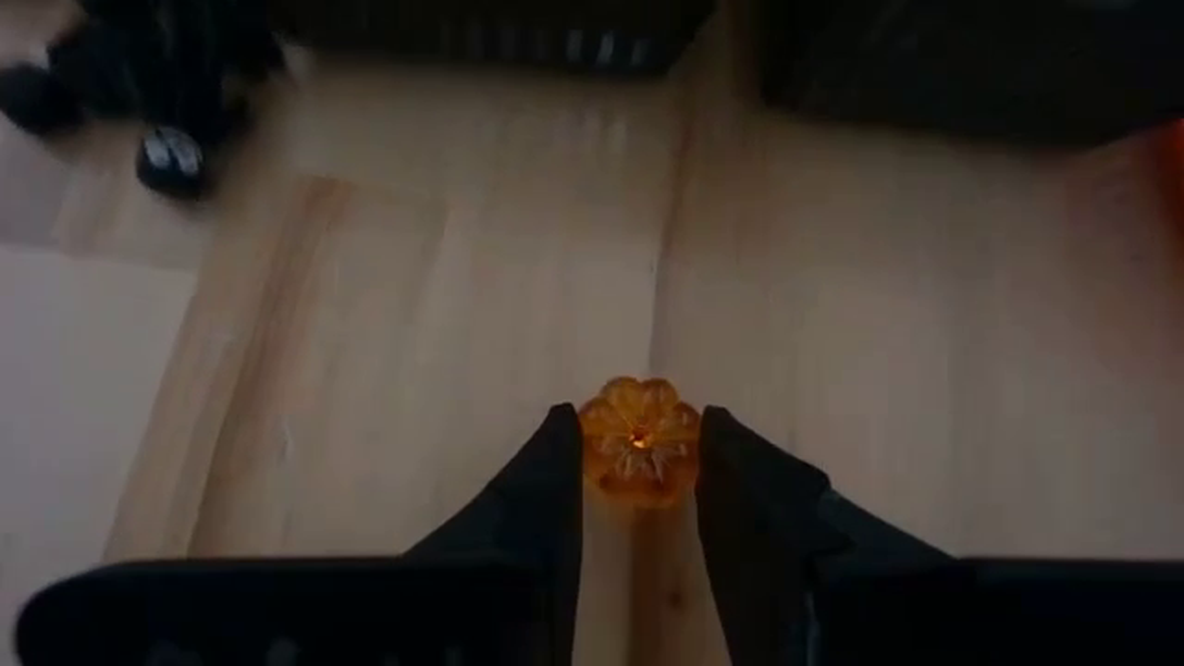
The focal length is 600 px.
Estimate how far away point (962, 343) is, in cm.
13.3
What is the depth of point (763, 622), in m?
0.075
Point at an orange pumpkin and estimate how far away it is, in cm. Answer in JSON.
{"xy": [639, 424], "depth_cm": 10.7}
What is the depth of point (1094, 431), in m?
0.130
